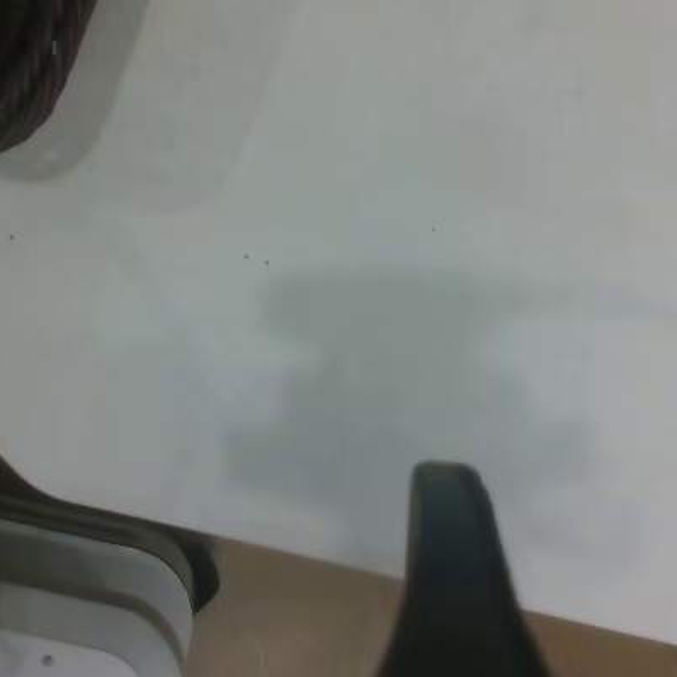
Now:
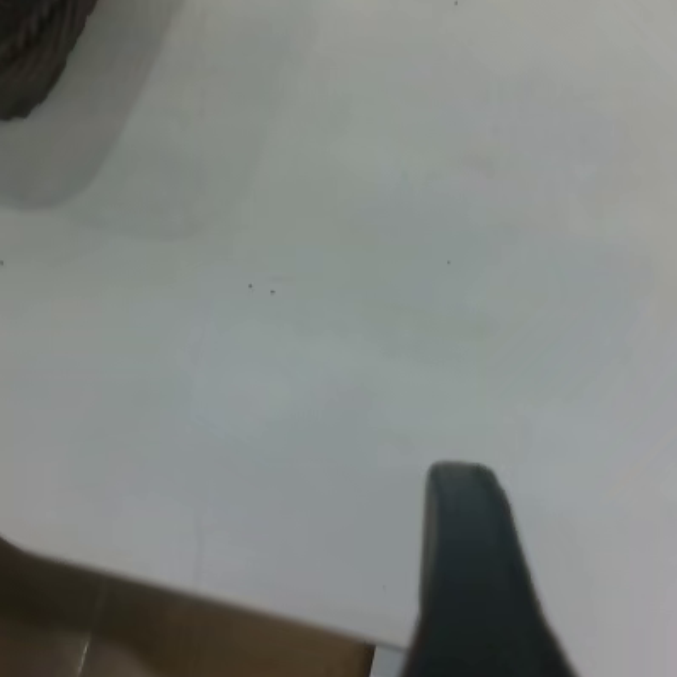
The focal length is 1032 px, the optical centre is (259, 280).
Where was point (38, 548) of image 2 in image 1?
[69, 498]
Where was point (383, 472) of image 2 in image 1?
[363, 427]
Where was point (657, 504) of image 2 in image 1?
[599, 450]
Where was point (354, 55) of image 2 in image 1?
[349, 0]
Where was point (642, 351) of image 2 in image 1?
[603, 312]
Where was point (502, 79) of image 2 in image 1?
[498, 24]
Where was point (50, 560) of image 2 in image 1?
[79, 505]
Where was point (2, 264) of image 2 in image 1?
[12, 240]
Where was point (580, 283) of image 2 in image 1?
[554, 246]
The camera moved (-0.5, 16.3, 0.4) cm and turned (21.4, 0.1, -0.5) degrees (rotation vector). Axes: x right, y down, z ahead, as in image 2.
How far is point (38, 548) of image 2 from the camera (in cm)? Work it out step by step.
Match in image 1: (69, 498)
Lens distortion: small
With the camera's turn undone = (69, 498) rotated by (-21.4, -0.1, 0.5) degrees = (30, 957)
Disparity in y = 957 − 548 = 409 px
Pixels from centre = 957 − 280 = 677 px
Depth = (focal length × move down − pixels from centre × move ahead) ÷ disparity = (1032 × 16.3 − 677 × 0.4) ÷ 409 = (16821.6 − 270.8) ÷ 409 = 16550.8 ÷ 409 = 40.5 cm
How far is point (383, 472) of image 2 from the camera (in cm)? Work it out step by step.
Match in image 1: (363, 427)
Lens distortion: small
With the camera's turn undone = (363, 427) rotated by (-21.4, -0.1, 0.5) degrees = (372, 865)
Disparity in y = 865 − 472 = 393 px
Pixels from centre = 865 − 280 = 585 px
Depth = (focal length × move down − pixels from centre × move ahead) ÷ disparity = (1032 × 16.3 − 585 × 0.4) ÷ 393 = (16821.6 − 234) ÷ 393 = 16587.6 ÷ 393 = 42.2 cm
